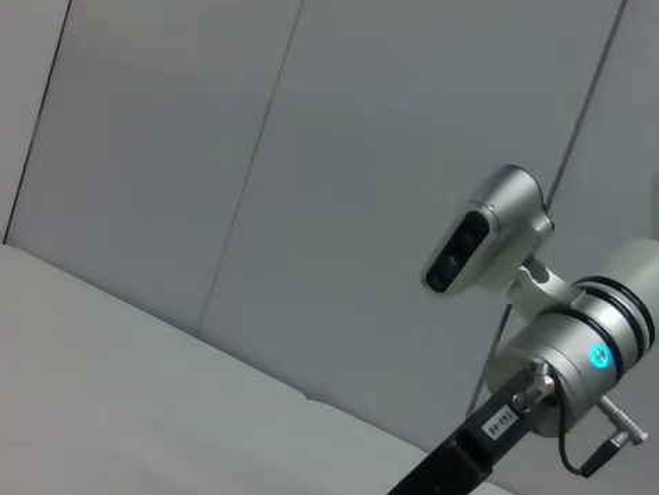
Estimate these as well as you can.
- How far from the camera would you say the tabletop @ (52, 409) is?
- Roughly 70.2 centimetres from the viewpoint.
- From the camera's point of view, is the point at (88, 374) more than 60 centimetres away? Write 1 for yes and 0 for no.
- 1
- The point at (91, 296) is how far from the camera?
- 113.8 centimetres, roughly.
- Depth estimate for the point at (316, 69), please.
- The depth is 105.3 centimetres.
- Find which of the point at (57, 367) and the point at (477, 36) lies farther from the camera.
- Farther: the point at (477, 36)
